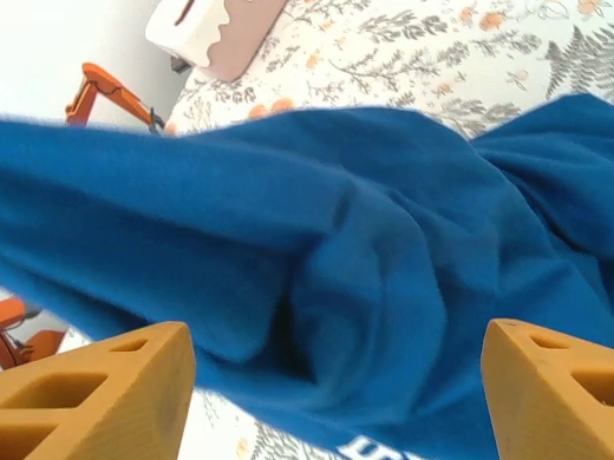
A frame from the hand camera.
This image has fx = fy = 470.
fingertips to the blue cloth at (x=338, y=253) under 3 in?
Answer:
Yes.
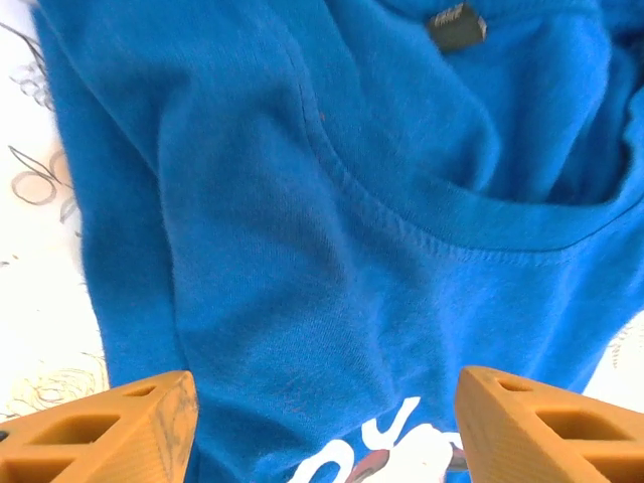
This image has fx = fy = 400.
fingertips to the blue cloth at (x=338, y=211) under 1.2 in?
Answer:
No.
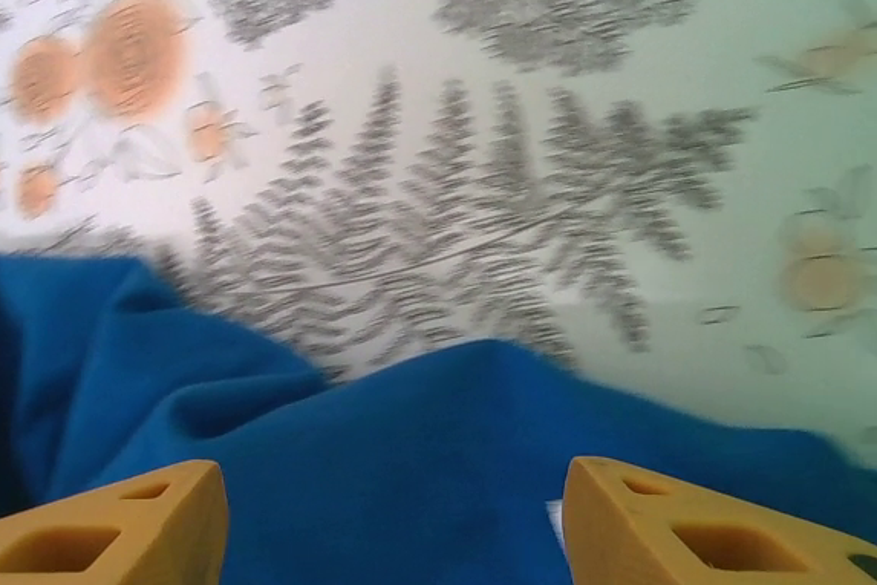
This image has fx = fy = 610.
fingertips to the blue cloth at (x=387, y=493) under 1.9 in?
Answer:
Yes.
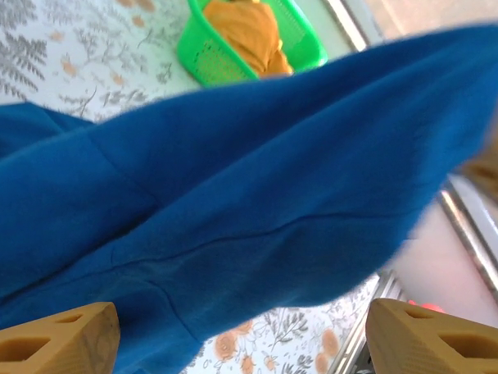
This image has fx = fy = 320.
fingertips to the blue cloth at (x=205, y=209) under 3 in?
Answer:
Yes.
